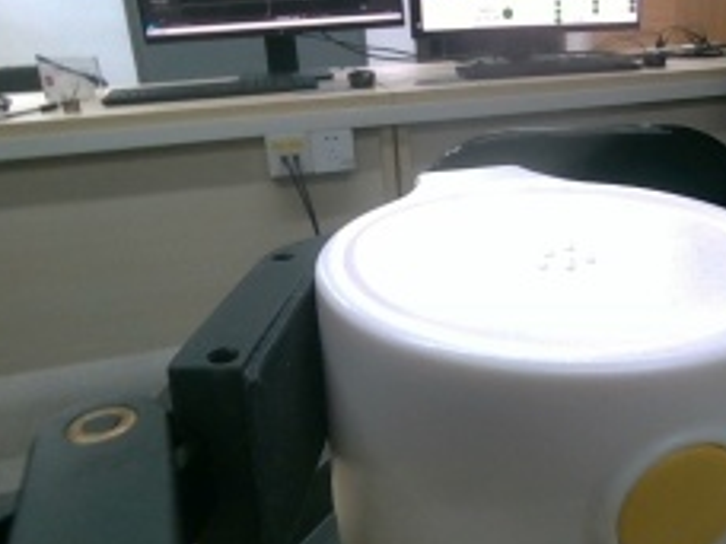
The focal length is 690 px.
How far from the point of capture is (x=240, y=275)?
4.963 ft

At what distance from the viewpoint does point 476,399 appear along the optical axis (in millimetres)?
64

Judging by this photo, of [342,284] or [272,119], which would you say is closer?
[342,284]

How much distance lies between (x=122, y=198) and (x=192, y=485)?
1.428m

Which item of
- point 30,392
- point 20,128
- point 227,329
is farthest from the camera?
point 30,392

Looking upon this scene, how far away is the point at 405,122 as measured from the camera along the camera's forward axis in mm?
1485

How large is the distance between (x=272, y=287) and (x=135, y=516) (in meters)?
0.035

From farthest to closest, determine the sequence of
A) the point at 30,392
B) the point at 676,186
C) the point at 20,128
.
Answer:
the point at 30,392, the point at 20,128, the point at 676,186

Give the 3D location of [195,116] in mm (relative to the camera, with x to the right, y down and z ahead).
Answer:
(-317, -304, 1402)

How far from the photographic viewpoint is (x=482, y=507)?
68mm

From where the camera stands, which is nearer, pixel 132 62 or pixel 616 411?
pixel 616 411

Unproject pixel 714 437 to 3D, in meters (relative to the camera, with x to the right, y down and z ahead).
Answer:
(0.033, 0.016, 0.062)

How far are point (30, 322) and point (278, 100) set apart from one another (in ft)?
2.143

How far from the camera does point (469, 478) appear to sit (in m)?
0.067

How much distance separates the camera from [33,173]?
1.384 meters

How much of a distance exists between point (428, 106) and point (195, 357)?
1.466 m

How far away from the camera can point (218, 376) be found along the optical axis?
7.3 centimetres

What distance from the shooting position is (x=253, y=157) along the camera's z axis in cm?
144.2

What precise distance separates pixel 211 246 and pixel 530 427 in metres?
1.458

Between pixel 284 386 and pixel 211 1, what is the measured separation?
1.732 meters

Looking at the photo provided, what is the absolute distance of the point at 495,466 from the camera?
6.5cm

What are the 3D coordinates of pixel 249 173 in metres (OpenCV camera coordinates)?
(-0.221, -0.201, 1.450)

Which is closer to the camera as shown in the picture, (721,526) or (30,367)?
(721,526)
